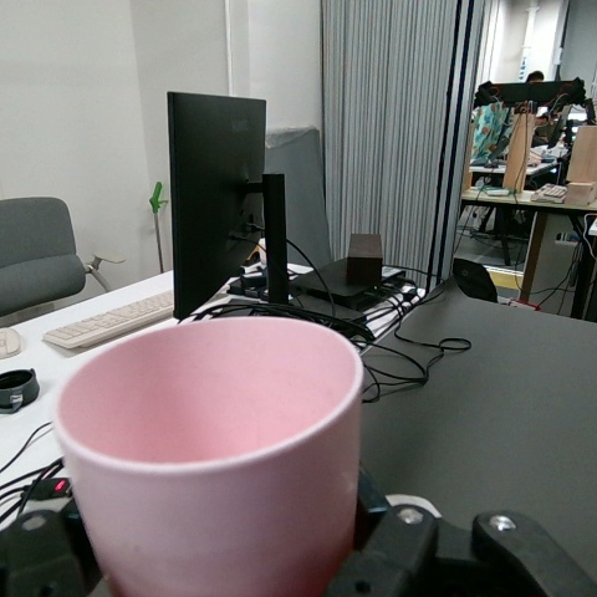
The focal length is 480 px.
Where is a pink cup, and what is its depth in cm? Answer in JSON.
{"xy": [208, 434], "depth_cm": 14.3}
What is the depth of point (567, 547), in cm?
50.0
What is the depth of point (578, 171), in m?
2.291
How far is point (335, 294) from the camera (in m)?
1.077
